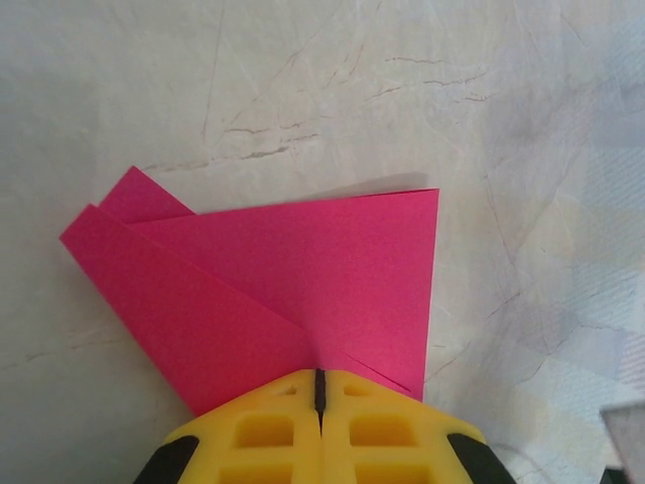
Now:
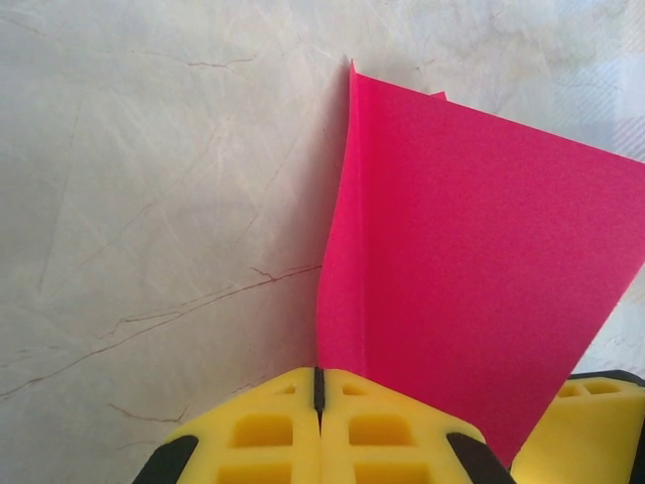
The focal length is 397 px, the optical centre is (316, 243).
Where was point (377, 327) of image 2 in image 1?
hidden
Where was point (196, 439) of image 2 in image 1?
on the gripper
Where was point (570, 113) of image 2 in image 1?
[641, 138]
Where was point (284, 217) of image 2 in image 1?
hidden
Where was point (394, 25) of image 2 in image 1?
[464, 142]
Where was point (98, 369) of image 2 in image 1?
out of view
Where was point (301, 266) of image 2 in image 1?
hidden
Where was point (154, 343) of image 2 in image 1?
out of view
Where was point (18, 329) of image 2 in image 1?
out of view
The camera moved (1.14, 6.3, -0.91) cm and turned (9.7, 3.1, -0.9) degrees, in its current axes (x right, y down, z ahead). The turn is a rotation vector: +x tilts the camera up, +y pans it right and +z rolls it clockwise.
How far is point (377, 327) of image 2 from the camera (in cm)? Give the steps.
Match in image 1: hidden, so can't triangulate
Depth by eye ≈ 12.3 cm
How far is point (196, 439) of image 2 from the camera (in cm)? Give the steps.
Match in image 1: it moves with the camera, so can't triangulate
Depth by eye ≈ 6.2 cm
